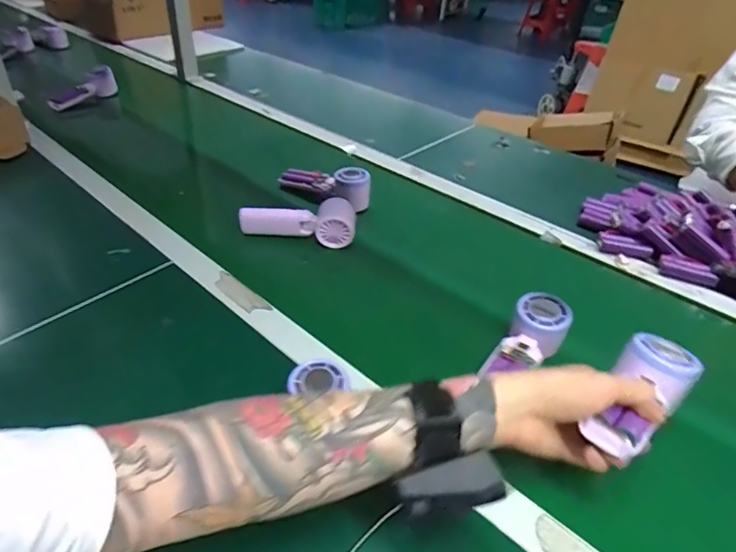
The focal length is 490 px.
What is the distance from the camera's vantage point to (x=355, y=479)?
0.339 metres

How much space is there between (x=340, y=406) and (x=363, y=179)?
0.481m

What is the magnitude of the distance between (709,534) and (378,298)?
0.462 metres

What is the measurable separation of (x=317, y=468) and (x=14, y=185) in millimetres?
820

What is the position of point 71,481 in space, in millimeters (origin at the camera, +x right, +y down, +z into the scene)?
(-143, 99, 225)

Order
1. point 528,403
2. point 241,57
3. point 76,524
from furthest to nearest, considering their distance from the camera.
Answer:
point 241,57, point 528,403, point 76,524

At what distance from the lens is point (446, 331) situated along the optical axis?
774 mm

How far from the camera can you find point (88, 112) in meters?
1.086

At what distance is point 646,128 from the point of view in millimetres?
2239

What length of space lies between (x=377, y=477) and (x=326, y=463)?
46 mm

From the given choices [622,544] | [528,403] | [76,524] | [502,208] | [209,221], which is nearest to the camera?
[76,524]

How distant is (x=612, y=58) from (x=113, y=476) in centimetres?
243.9

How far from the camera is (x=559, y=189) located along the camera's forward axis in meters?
0.972

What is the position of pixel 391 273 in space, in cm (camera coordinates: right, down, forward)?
(3.3, -0.4, 74.9)

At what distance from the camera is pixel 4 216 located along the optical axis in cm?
83.9

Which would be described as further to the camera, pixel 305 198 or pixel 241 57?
pixel 241 57

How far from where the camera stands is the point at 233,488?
0.975 feet

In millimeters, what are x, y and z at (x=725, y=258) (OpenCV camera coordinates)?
(466, -24, 698)

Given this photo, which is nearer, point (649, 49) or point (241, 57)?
point (241, 57)

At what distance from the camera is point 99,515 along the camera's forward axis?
230 millimetres

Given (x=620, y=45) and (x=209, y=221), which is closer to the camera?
(x=209, y=221)

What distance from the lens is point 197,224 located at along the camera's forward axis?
1642mm

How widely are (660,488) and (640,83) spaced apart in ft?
6.923
